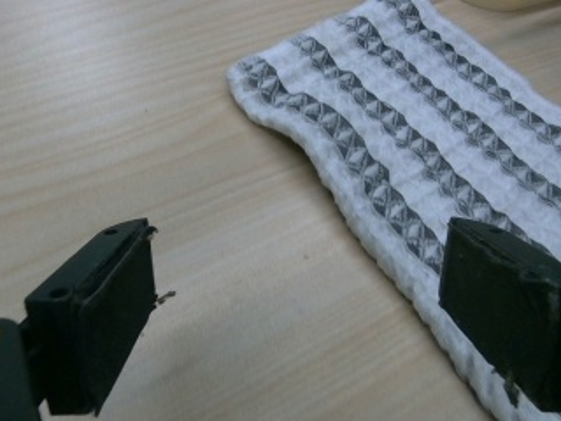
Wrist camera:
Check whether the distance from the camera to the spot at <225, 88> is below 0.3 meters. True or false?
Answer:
true
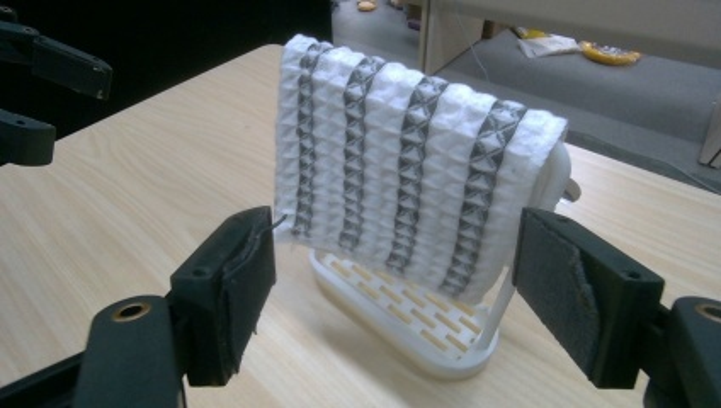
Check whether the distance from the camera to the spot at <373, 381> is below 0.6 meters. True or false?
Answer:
true
